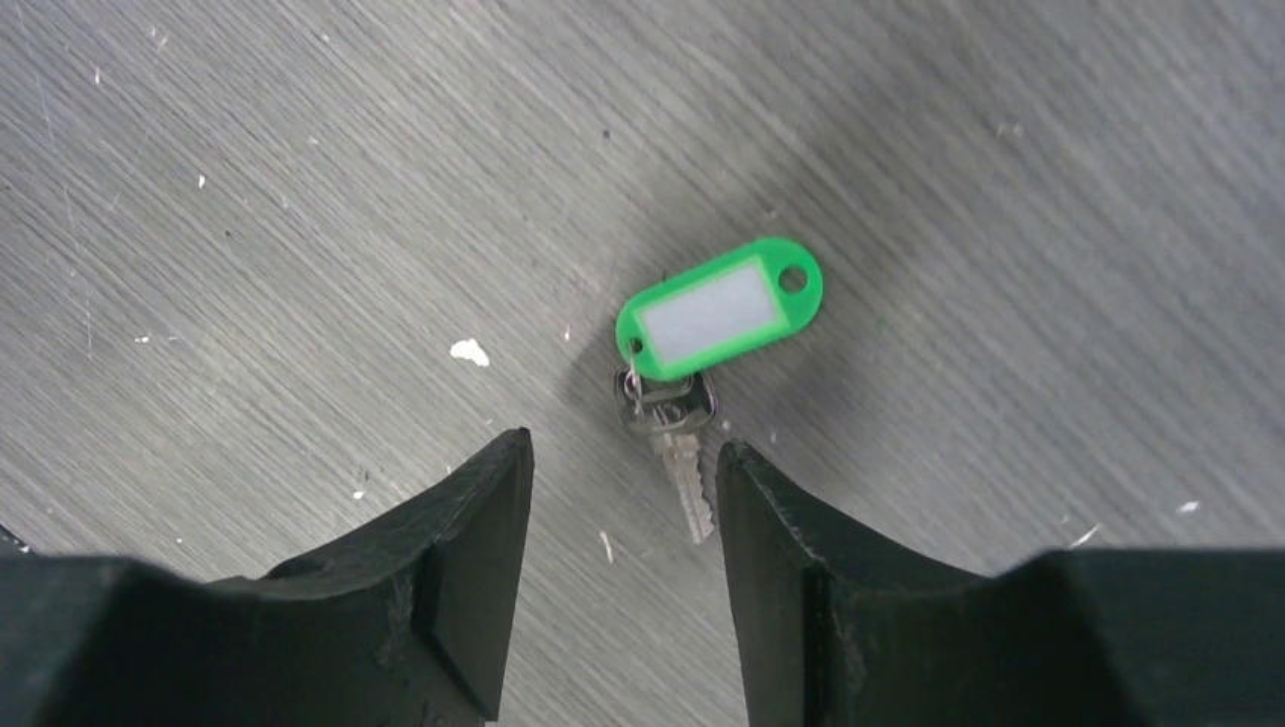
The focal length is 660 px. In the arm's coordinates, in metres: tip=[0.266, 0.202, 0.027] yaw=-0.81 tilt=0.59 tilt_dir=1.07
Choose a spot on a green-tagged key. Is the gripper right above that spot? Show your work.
Green-tagged key: at (743, 302)
Spot straight below the gripper: (635, 423)
Error right in the picture: about 0.025 m
Error up in the picture: about 0.032 m
Picture right, in the arm's axes = (cos(yaw), sin(yaw)) = (cos(-0.81), sin(-0.81)) = (0.689, -0.724)
Picture up, in the arm's axes = (-sin(yaw), cos(yaw)) = (0.724, 0.689)
Move = error right * picture right + error up * picture up = 0.025 * (0.689, -0.724) + 0.032 * (0.724, 0.689) = (0.040, 0.004) m
Goal = tip + move = (0.266, 0.202) + (0.040, 0.004) = (0.306, 0.206) m
Length of the move = sqrt(0.040^2 + 0.004^2) = 0.040 m
Lined up (within 0.02 m)? 0.040 >= 0.02, so no
